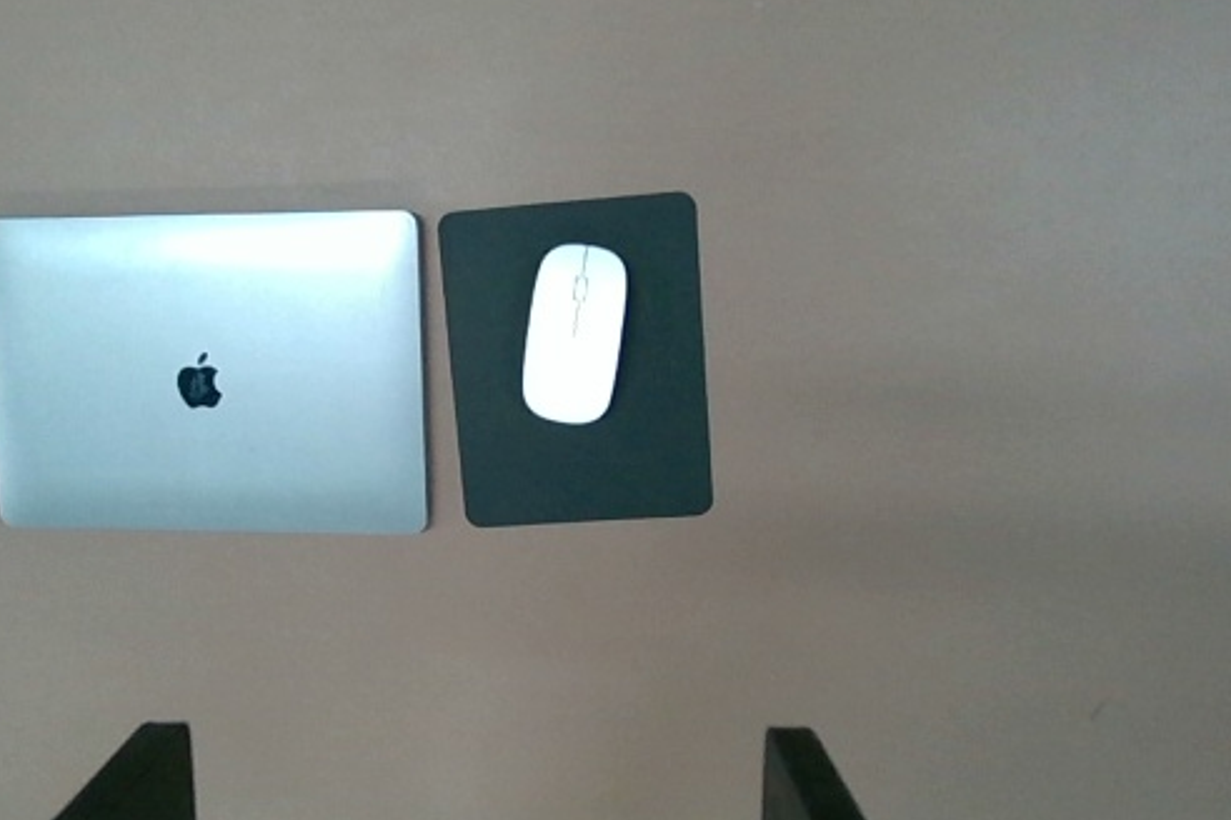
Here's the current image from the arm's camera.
> In the real world, how long is the white mouse, in millimeters? Number only.
111
> What's the actual width across the white mouse, in millimeters? Number only.
56
> Say the depth of the white mouse. Use millimeters. Number only.
603
